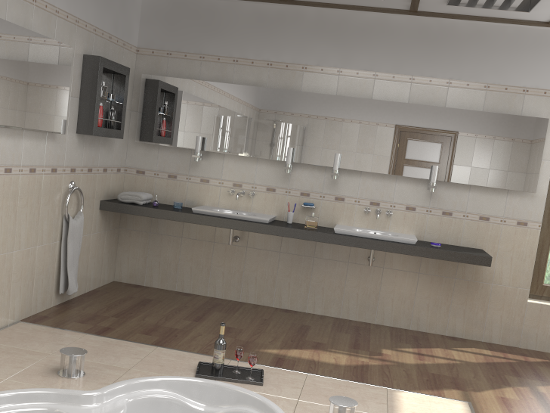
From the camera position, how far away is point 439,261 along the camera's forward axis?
572 centimetres

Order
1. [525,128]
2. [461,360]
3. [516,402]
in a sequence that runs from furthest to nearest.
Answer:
1. [525,128]
2. [461,360]
3. [516,402]

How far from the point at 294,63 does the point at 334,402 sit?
3294 millimetres

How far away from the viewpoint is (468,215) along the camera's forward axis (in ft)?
18.6

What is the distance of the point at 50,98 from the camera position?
442cm

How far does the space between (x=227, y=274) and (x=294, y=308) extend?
0.67 metres

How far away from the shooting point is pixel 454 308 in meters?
5.72

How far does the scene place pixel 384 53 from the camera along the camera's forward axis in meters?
5.70

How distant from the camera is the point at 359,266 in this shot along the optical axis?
5825 millimetres

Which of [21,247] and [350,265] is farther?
[350,265]

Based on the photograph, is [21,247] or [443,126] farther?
[443,126]

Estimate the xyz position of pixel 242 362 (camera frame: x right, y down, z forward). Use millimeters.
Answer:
(-207, 1004, 4266)

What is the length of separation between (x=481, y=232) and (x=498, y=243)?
0.16 m

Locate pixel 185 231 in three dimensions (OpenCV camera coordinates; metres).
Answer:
(-0.81, 0.23, 6.05)

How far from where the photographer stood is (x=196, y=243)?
19.8 feet

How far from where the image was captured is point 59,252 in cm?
500

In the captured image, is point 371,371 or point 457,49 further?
point 457,49

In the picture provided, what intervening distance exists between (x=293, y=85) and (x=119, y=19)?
1546mm

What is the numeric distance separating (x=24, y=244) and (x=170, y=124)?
192 cm

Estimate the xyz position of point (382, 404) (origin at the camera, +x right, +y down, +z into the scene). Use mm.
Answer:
(622, 1142, 3841)

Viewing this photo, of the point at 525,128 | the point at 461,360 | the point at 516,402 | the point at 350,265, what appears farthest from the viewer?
the point at 350,265

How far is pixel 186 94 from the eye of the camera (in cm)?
590

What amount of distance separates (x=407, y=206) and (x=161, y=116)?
228 cm
